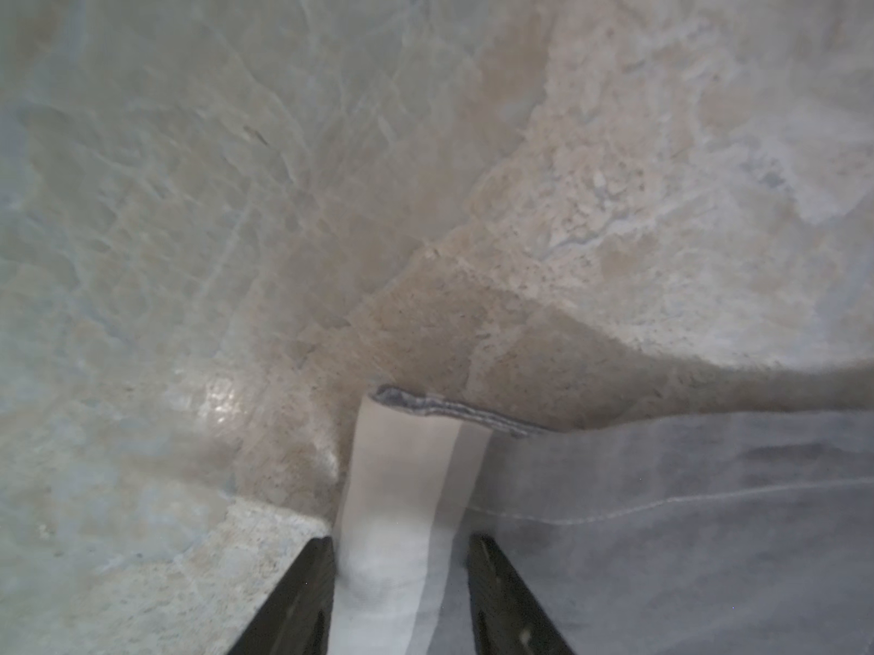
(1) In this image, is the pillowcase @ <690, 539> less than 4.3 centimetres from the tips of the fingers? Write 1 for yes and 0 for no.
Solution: 0
